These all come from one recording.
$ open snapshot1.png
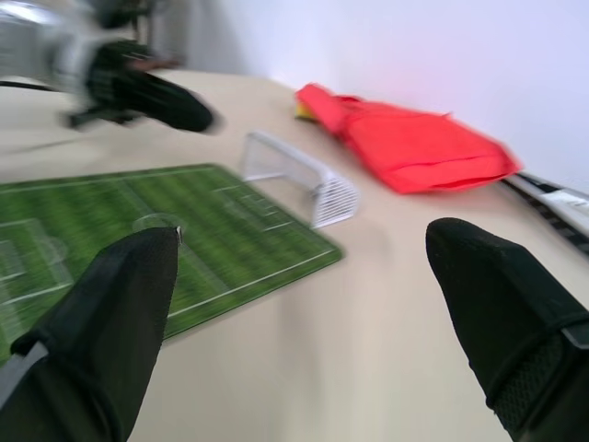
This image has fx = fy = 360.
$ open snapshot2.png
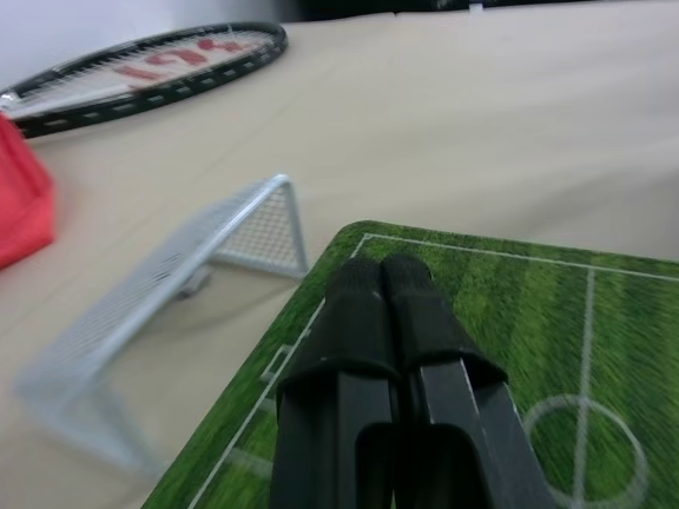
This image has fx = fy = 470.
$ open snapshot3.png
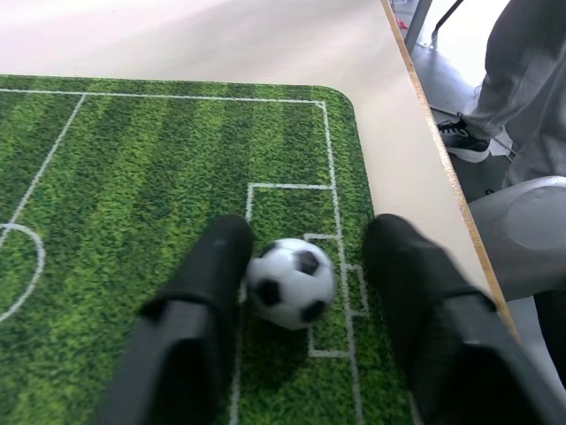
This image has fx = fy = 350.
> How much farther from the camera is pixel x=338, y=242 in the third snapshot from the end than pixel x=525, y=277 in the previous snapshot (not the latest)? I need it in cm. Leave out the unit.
14.3
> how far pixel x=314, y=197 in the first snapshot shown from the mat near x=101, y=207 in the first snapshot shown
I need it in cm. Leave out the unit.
20.9
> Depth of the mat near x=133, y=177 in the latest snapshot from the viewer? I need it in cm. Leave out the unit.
12.9
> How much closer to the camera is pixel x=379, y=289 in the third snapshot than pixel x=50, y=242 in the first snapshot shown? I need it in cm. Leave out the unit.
13.4
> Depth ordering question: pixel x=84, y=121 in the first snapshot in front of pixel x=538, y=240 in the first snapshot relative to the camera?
yep
